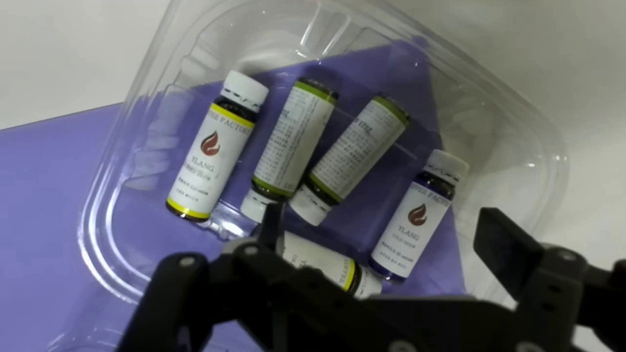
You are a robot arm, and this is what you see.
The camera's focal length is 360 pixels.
1. Between the yellow-banded bottle at pixel (x=323, y=256) and the spot at pixel (x=129, y=330), what's closest to the camera?
the spot at pixel (x=129, y=330)
2. Not the pixel distance, the real one: how far is the dark-blue bottle at pixel (x=415, y=215) from the yellow-banded bottle at pixel (x=323, y=256)? No need to be exact.
~6 cm
3. Tell me the distance between the spot at pixel (x=129, y=330) and the spot at pixel (x=365, y=239). No need to be exact.
~16 cm
4. From this vantage point, how far off is the dark-blue bottle at pixel (x=415, y=215)? No need to be exact.
~20 cm
